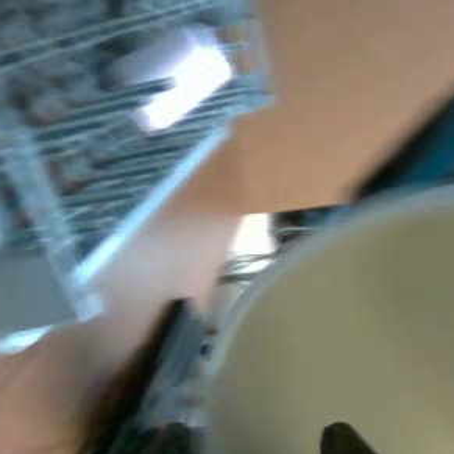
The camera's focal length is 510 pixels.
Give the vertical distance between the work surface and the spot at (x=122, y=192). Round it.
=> 3 centimetres
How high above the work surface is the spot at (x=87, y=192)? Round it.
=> 2 centimetres
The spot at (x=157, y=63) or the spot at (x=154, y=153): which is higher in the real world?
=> the spot at (x=157, y=63)
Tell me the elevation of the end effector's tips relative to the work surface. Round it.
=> 24 centimetres
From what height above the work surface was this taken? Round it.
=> 28 centimetres
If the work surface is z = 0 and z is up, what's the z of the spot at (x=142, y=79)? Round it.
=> 6 centimetres
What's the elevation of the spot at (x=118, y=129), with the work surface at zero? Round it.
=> 3 centimetres
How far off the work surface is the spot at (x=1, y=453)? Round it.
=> 0 centimetres
